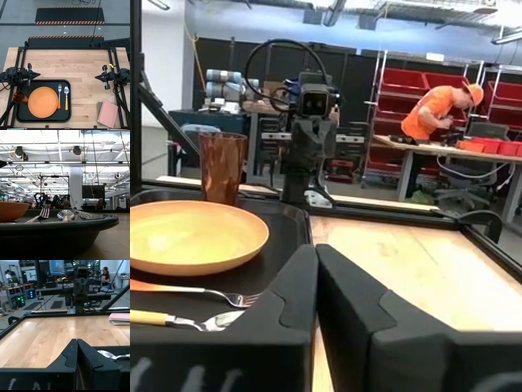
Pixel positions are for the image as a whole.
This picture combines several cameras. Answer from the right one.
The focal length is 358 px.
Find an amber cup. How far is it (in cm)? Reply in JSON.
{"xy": [222, 166], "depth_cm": 64.7}
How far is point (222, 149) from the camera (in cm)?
63.6
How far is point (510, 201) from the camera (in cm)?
338.6
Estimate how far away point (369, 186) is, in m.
4.115
